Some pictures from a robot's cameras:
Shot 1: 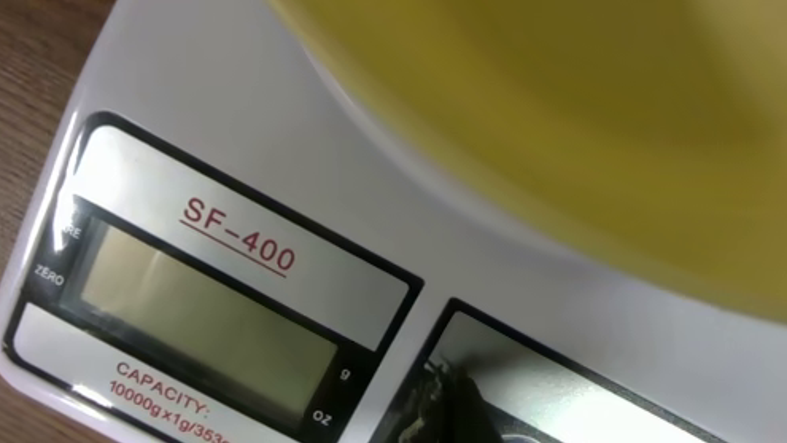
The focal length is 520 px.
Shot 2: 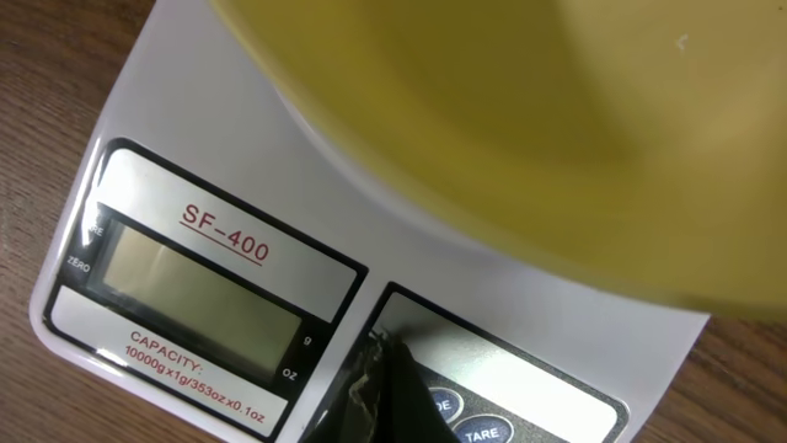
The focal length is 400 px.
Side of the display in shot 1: left.
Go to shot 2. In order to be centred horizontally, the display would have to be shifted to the right.
